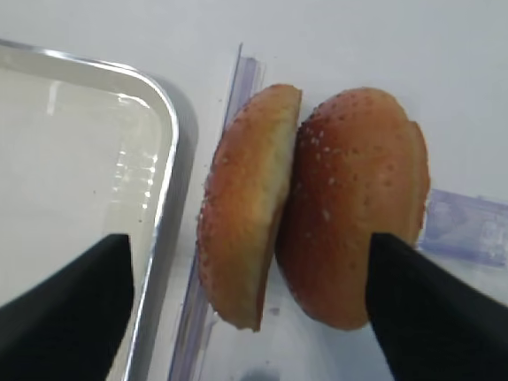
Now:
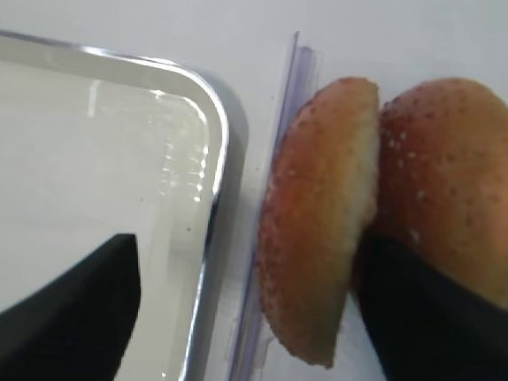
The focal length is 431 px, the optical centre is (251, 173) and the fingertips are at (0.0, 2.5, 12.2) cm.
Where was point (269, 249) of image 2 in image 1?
[205, 225]
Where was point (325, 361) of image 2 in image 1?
[252, 324]
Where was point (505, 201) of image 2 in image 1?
[395, 185]
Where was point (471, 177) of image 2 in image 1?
[369, 166]
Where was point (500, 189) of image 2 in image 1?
[391, 175]
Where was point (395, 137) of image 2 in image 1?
[316, 135]
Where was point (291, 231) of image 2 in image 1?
[222, 208]
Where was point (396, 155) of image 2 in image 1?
[316, 149]
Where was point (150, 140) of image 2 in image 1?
[105, 139]
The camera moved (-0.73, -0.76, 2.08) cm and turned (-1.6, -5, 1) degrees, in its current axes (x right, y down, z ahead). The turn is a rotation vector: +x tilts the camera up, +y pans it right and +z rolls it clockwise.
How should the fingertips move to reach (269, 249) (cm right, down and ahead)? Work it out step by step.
Same point in image 1: (205, 225)
Lens distortion: small
With the camera's turn undone = (205, 225) rotated by (1.6, 5, -1) degrees = (244, 213)
Parallax in y = 213 − 249 = -36 px
Pixels from centre = 213 − 173 = 40 px
Depth = (focal length × move down − pixels from centre × move ahead) / parallax = (431 × (-0.76) − 40 × 2.08) / (-36) = (-327.56 − 83.2) / (-36) = -410.76 / (-36) = 11.4 cm
Right of the camera = (x − centre x) × depth / focal length = (269 − 251) × 11.4 / 431 = 0.5 cm
Down from the camera = (y − centre y) × depth / focal length = (249 − 173) × 11.4 / 431 = 2.0 cm
From the fingertips = (right, down, depth) − fingertips = (0.5, 2.0, 11.4) − (0.0, 2.5, 12.2) = (0.5, -0.5, -0.8) cm
If I closed now, would that point be between the fingertips? yes
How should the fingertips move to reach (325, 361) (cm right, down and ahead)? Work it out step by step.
Same point in image 1: (252, 324)
Lens distortion: small
With the camera's turn undone = (252, 324) rotated by (1.6, 5, -1) degrees = (292, 311)
Parallax in y = 311 − 361 = -50 px
Pixels from centre = 311 − 173 = 138 px
Depth = (focal length × move down − pixels from centre × move ahead) / parallax = (431 × (-0.76) − 138 × 2.08) / (-50) = (-327.56 − 287.04) / (-50) = -614.6 / (-50) = 12.3 cm
Right of the camera = (x − centre x) × depth / focal length = (325 − 251) × 12.3 / 431 = 2.1 cm
Down from the camera = (y − centre y) × depth / focal length = (361 − 173) × 12.3 / 431 = 5.4 cm
From the fingertips = (right, down, depth) − fingertips = (2.1, 5.4, 12.3) − (0.0, 2.5, 12.2) = (2.1, 2.9, 0.1) cm
If I closed now, would that point be between the fingertips? no
